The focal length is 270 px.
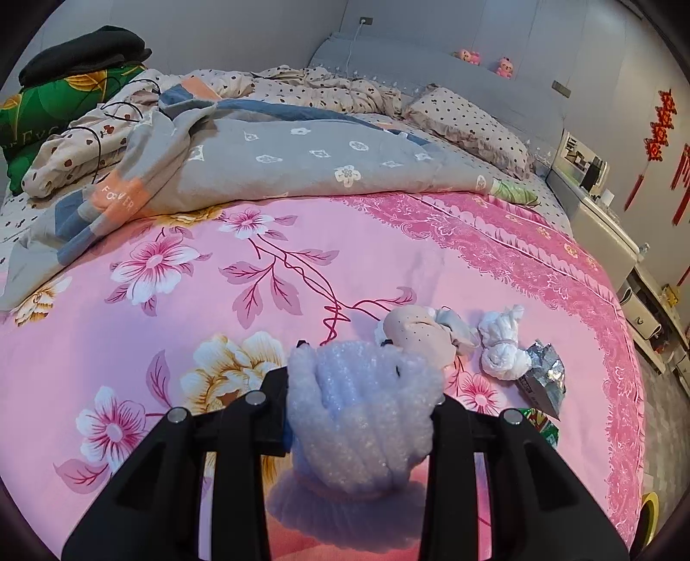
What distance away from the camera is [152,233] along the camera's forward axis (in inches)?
9.55

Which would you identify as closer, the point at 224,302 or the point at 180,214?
the point at 224,302

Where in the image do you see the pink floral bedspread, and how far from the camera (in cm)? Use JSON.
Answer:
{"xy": [181, 241], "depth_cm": 24.4}

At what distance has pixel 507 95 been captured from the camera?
4.076ft

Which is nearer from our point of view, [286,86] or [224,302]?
[224,302]

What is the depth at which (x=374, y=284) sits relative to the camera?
27.3 cm

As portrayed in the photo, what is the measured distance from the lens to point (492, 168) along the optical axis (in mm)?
1096

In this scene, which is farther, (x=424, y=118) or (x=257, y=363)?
(x=424, y=118)

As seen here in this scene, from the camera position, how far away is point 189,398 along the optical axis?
14.5 centimetres

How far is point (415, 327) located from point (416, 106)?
149.4 cm

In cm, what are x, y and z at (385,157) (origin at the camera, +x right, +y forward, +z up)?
(8.0, 49.6, 24.9)

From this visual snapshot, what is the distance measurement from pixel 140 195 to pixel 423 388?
1.089 feet

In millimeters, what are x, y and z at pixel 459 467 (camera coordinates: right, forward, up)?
(29, 50, -47)

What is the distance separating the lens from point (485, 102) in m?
1.300

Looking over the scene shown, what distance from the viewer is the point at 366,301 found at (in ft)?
0.833

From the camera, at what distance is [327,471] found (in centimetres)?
6.3

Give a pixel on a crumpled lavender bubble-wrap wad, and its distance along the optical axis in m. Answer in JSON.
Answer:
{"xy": [362, 414], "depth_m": 0.072}

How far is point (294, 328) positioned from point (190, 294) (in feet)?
0.323

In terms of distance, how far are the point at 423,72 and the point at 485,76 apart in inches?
18.44
